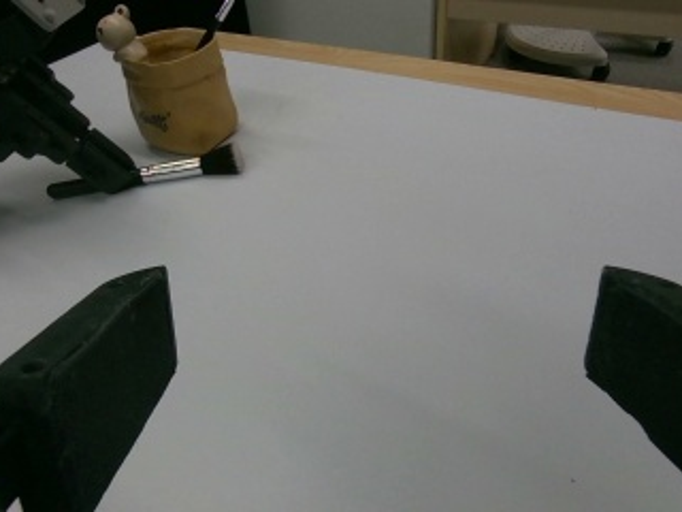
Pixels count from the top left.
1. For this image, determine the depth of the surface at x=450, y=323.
23 centimeters
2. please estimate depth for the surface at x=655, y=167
31 centimeters
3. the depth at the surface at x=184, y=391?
22 centimeters
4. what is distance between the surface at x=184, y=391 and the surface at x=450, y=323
13 centimeters
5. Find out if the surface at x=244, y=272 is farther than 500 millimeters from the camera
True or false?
false
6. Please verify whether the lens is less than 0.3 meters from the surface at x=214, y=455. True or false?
true
